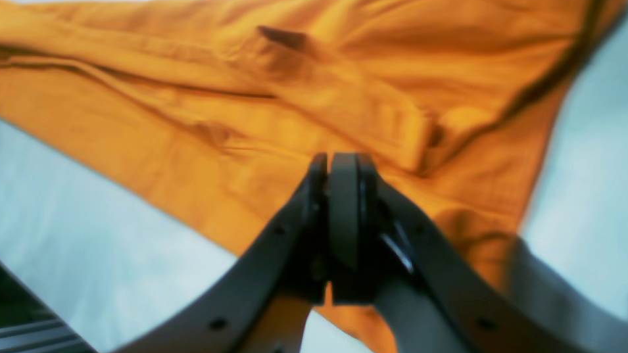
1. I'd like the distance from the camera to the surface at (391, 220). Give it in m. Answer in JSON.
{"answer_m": 0.091}
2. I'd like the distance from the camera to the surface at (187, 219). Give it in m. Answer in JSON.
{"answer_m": 0.304}
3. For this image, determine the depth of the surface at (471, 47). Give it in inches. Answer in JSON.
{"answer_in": 8.1}
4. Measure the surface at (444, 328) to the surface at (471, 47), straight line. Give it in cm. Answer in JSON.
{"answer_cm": 19.1}
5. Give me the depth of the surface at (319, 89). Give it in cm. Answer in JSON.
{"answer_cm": 24.8}
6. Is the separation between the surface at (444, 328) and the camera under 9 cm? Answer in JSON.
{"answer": true}
